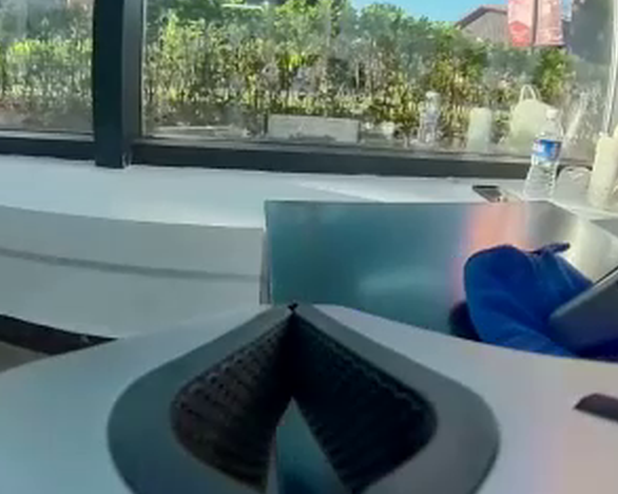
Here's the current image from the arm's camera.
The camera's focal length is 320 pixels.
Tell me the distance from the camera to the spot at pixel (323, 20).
670mm
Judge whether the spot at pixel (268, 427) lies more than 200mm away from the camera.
no
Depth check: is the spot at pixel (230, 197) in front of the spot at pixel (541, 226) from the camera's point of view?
no
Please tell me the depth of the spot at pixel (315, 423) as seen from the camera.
114mm
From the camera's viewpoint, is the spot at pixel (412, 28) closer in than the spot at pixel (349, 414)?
no
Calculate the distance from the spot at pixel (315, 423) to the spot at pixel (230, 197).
540mm
